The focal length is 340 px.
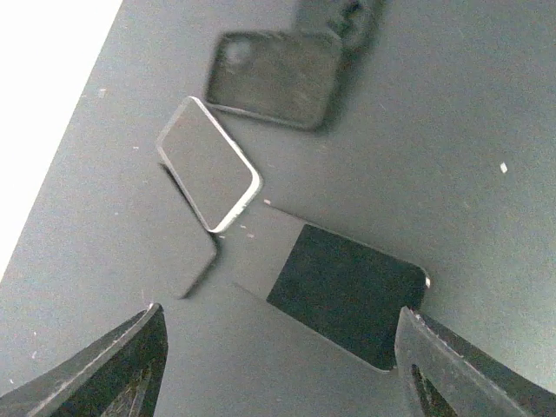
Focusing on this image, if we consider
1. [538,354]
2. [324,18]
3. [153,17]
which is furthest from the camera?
[153,17]

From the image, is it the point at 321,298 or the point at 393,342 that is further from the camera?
the point at 321,298

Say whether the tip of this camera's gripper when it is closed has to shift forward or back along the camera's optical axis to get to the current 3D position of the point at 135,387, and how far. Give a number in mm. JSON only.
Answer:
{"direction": "back", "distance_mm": 17}

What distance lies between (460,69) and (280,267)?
0.19 m

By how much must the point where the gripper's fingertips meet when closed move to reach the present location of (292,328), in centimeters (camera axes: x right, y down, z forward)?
(0.9, 5.5, 15.8)

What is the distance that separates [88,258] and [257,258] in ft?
0.90

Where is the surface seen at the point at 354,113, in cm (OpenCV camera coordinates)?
(5.7, -7.5, 26.1)

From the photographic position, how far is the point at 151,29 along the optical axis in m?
0.46

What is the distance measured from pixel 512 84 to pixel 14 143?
2.091ft

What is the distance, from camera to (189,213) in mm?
332

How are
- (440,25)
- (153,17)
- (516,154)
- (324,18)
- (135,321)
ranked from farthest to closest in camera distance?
(153,17) → (324,18) → (440,25) → (516,154) → (135,321)

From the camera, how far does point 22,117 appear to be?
51.6 cm

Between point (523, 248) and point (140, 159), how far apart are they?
0.39m

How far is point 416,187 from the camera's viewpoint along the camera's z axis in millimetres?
224

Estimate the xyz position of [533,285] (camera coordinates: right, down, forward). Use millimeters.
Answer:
(135, 40, 179)

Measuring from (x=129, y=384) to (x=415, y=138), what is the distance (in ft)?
0.72

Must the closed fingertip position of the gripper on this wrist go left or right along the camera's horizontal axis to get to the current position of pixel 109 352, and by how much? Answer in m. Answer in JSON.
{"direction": "left", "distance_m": 0.035}

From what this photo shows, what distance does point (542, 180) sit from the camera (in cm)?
18.6

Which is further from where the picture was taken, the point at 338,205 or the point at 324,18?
the point at 324,18

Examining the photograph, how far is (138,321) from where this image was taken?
0.276ft

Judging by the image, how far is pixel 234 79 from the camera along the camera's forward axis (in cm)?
34.5

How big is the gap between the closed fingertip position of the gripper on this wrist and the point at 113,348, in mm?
43

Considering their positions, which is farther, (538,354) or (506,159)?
(506,159)

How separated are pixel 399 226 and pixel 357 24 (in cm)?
16.3

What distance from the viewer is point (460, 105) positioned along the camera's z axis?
218mm

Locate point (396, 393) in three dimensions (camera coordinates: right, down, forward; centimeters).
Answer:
(7.1, 11.1, 20.6)

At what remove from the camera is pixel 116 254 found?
1.316 ft
